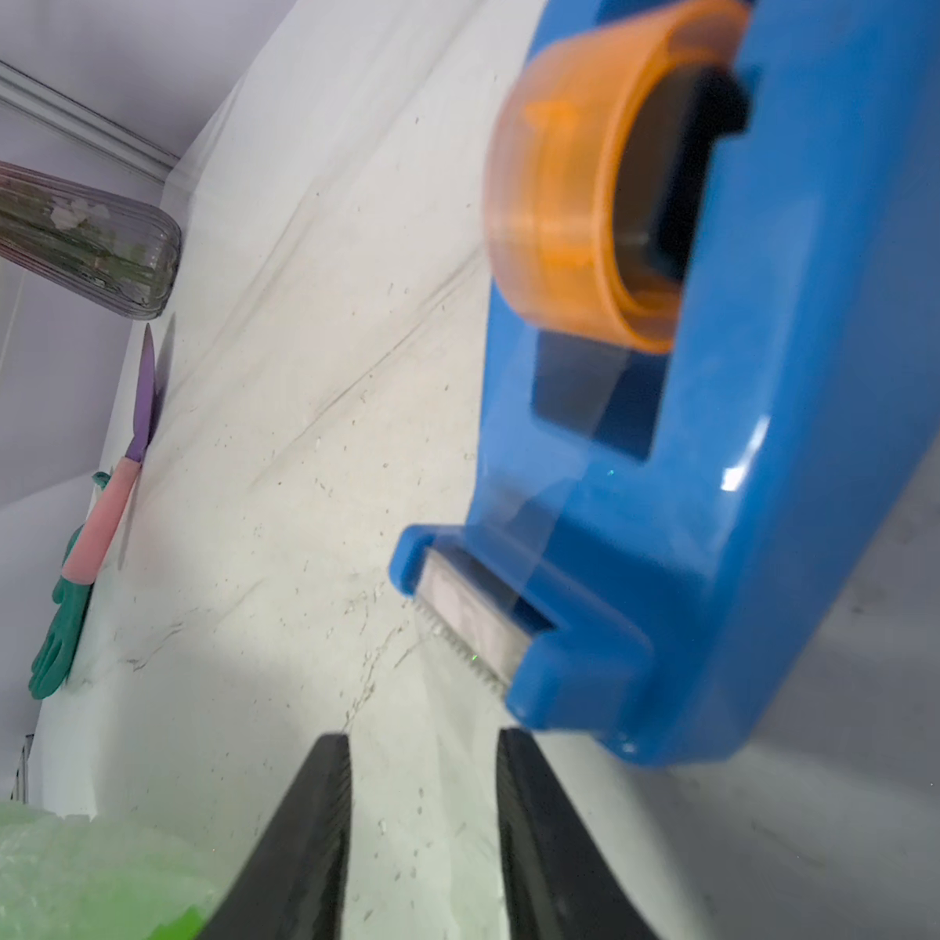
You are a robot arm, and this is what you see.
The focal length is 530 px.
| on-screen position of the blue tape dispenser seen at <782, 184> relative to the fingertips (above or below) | above |
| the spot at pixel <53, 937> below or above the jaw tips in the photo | below |
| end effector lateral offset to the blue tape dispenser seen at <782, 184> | 4cm right |
